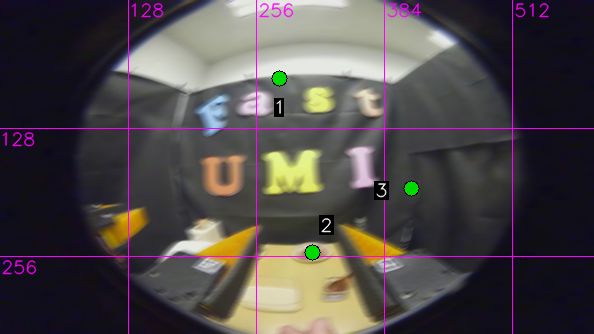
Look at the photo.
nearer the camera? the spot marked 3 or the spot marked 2 the spot marked 2
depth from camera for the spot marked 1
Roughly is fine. 42 inches
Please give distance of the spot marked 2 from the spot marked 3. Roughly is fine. 36 inches
